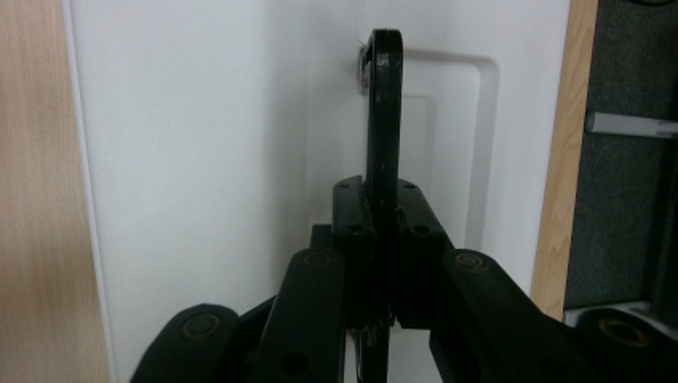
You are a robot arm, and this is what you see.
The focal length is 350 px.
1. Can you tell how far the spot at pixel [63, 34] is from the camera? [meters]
about 0.224 m
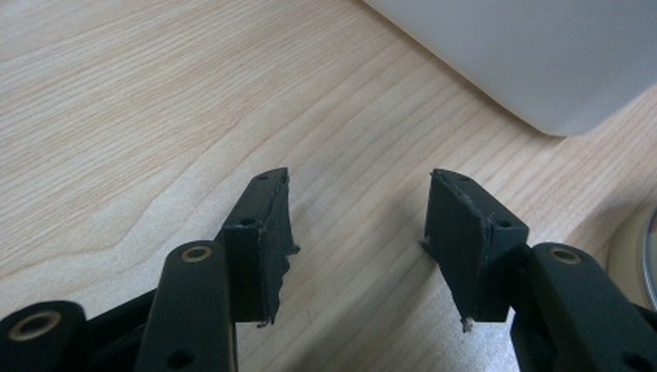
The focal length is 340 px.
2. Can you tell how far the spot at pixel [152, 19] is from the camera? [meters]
about 0.151 m
